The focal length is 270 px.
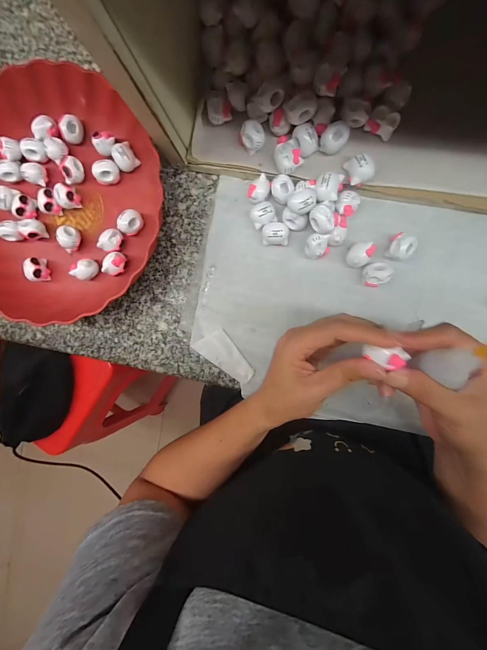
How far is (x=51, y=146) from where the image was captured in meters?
0.286

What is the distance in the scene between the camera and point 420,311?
10.38 inches

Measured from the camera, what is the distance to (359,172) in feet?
0.770

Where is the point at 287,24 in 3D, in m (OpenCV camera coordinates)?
(0.036, -0.250, 0.227)

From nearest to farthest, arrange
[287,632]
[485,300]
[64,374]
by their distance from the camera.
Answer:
[287,632], [485,300], [64,374]

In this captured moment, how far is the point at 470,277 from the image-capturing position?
259 millimetres

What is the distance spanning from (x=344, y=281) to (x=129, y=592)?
11.36 inches

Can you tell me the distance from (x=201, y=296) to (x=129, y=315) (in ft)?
0.288

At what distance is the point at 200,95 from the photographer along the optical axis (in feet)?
0.827

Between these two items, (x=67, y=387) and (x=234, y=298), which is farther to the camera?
(x=67, y=387)

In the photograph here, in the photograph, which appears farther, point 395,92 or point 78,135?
point 78,135

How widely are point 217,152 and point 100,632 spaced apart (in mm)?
351

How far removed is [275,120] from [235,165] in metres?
0.050

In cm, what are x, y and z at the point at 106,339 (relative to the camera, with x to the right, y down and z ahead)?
(-15.8, 1.7, 31.5)

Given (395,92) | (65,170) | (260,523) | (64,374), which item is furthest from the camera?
(64,374)

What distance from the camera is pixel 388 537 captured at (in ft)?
0.657

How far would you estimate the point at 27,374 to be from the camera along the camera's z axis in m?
0.547

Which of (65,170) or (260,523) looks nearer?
(260,523)

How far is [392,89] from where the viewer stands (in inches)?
8.95

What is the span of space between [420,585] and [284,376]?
0.157 m

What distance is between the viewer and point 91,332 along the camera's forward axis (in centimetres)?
31.7

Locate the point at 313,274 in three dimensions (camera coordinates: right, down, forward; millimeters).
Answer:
(71, -51, 278)

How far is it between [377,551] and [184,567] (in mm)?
134
